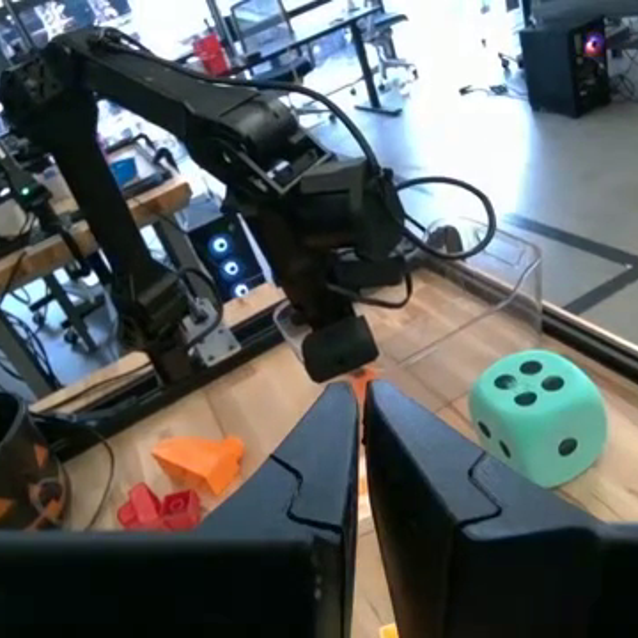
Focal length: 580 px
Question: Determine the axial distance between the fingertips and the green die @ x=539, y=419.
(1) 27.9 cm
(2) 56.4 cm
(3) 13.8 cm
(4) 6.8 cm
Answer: 1

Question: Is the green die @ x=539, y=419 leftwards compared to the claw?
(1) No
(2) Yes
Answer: 1

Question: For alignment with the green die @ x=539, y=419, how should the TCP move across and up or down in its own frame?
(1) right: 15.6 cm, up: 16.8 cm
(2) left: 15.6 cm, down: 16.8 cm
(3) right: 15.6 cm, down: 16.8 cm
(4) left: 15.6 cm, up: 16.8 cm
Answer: 3

